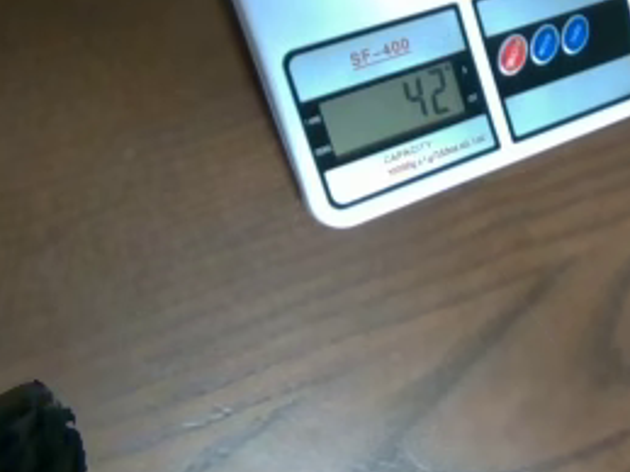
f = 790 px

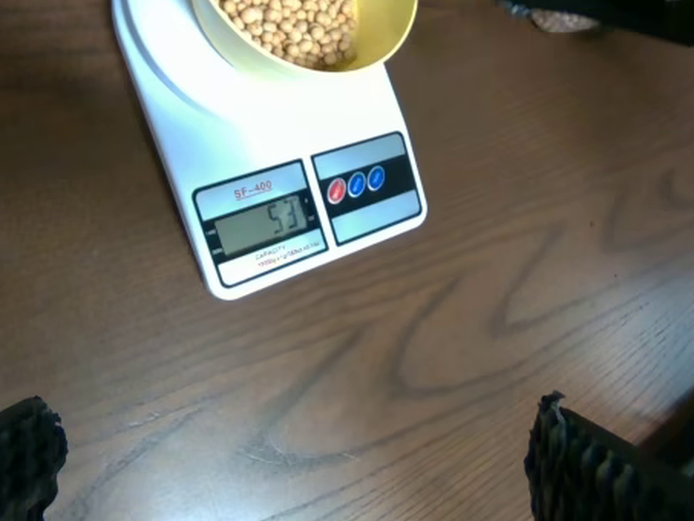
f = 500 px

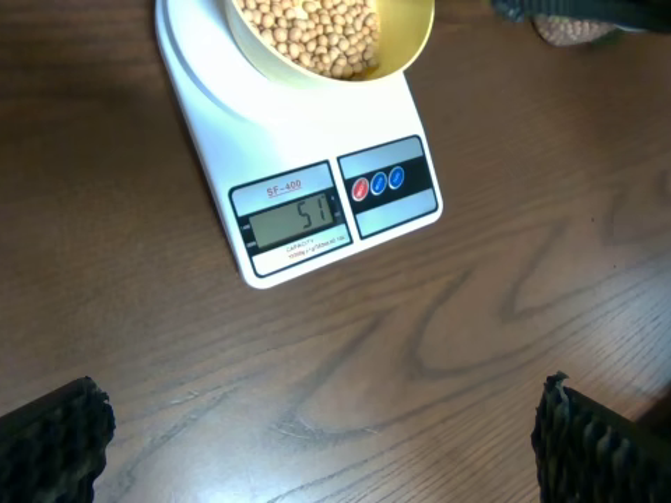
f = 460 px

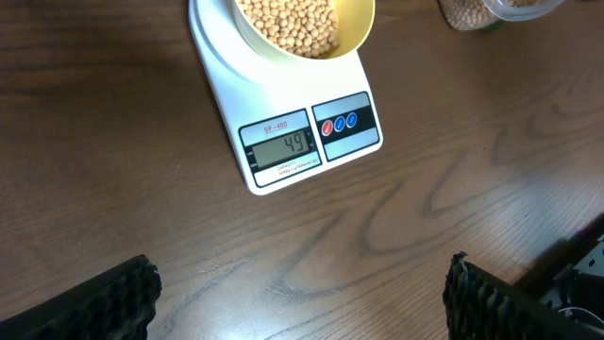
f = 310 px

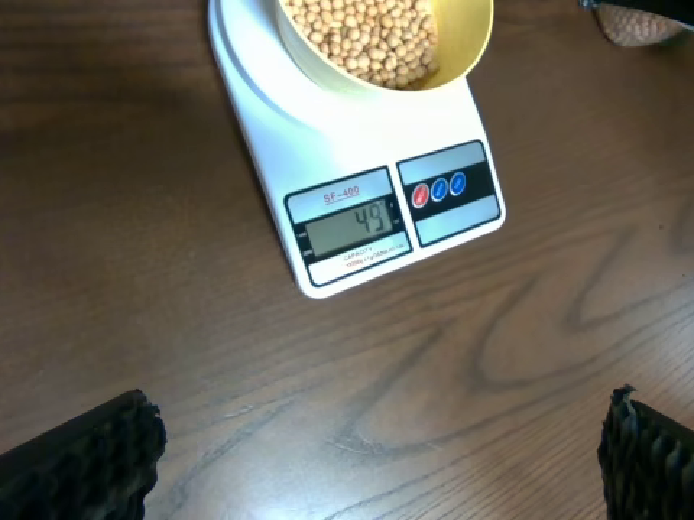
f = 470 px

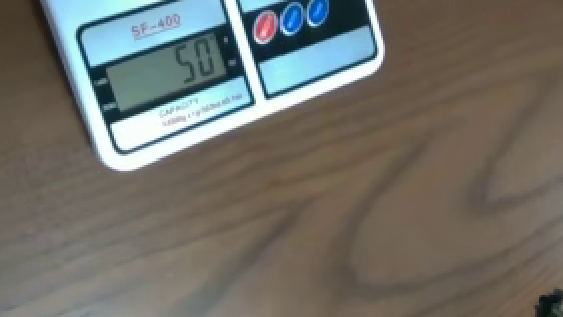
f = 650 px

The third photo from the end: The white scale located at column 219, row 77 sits 0.260 m from the camera.
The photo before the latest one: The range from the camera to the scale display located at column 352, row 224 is 0.281 m.
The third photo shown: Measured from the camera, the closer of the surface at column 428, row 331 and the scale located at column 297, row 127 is the scale located at column 297, row 127.
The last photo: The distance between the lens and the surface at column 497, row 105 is 0.386 m.
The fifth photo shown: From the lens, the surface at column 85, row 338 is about 0.249 m away.
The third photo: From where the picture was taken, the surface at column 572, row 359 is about 0.381 m away.
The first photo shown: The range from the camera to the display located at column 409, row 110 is 0.274 m.
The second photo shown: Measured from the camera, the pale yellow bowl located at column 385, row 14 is 0.269 m away.
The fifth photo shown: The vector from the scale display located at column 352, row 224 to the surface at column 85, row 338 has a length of 0.153 m.
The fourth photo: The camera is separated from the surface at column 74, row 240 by 0.227 m.
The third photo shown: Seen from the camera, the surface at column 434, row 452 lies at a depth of 0.319 m.
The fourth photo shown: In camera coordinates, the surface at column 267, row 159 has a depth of 0.273 m.
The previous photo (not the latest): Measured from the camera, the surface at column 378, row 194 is 0.286 m away.
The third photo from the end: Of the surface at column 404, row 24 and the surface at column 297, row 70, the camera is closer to the surface at column 297, row 70.
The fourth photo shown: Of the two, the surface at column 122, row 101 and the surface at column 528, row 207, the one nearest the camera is the surface at column 122, row 101.
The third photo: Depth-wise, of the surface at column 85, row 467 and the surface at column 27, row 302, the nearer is the surface at column 85, row 467.
